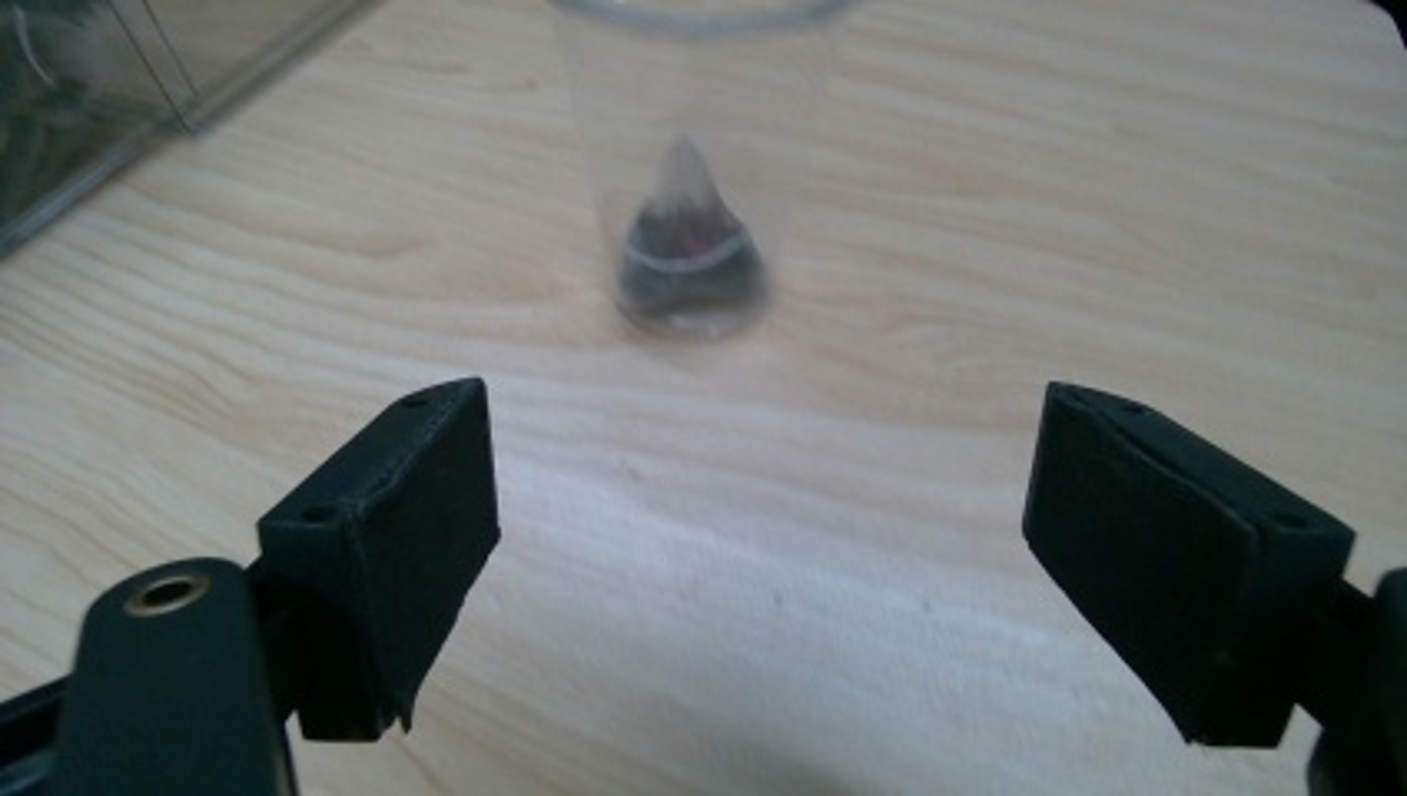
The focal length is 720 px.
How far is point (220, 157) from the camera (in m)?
0.254
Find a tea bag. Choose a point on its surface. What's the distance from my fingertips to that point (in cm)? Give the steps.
Where the fingertips would meet: at (759, 439), depth ≈ 11.2 cm
Tea bag: at (691, 263), depth ≈ 18.7 cm
Forward = object depth - fingertip depth = 18.7 - 11.2 = 7.5 cm
Right of the fingertips ≈ -1.1 cm
Down from the fingertips ≈ -4.1 cm
Distance = sqrt(forward^2 + right^2 + down^2) = sqrt(7.5^2 + (-1.1)^2 + (-4.1)^2) = 8.6 cm
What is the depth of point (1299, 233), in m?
0.245
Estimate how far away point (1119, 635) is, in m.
0.080
